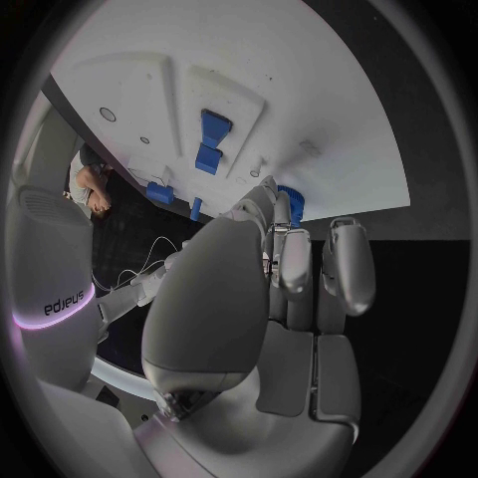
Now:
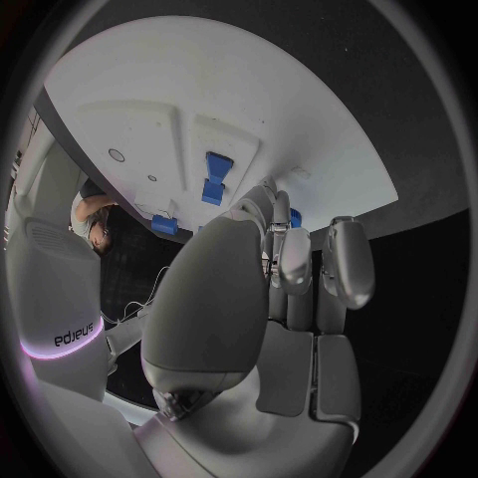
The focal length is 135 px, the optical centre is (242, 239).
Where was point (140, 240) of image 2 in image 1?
[138, 208]
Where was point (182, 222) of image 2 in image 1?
[178, 191]
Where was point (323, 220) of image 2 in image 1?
[327, 210]
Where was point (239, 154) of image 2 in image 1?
[239, 115]
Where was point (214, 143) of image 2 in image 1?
[211, 100]
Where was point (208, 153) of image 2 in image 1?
[204, 111]
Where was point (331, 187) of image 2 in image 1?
[341, 174]
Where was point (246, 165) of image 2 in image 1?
[247, 130]
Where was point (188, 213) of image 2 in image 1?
[184, 182]
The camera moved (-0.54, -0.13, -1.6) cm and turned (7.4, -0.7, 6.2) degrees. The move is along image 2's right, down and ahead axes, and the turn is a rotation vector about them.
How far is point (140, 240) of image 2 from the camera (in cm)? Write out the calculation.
Same point in image 1: (138, 208)
Lens distortion: too large to triangulate
Estimated depth ≈ 118.6 cm
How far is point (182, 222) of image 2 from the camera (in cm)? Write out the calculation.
Same point in image 1: (178, 191)
Lens distortion: too large to triangulate
Estimated depth ≈ 31.4 cm
